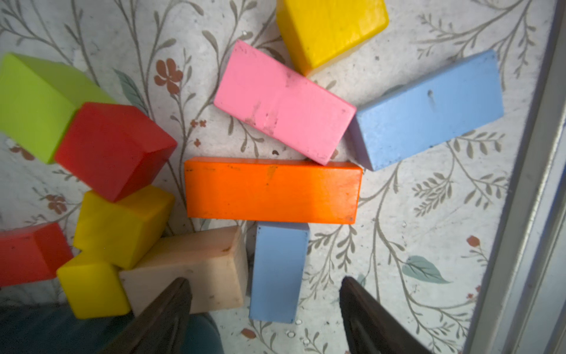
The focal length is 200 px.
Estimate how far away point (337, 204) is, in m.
0.103
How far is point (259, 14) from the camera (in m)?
0.093
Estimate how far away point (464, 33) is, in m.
0.093
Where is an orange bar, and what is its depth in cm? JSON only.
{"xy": [272, 190], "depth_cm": 10.2}
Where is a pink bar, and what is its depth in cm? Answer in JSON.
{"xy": [282, 103], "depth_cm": 9.1}
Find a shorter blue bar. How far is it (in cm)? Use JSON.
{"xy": [278, 269], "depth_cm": 11.3}
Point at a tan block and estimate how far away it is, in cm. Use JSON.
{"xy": [195, 266], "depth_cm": 9.3}
